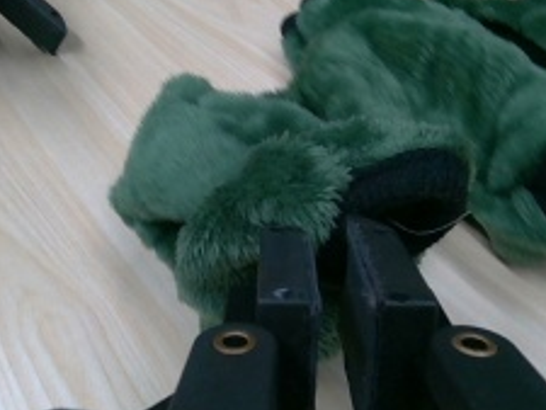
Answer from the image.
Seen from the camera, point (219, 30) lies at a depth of 29.7cm.
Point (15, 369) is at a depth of 17.6cm.
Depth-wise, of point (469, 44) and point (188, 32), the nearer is point (469, 44).
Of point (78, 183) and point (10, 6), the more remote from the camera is point (10, 6).
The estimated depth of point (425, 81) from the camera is 20.1cm.
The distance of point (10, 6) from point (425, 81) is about 21.1cm.
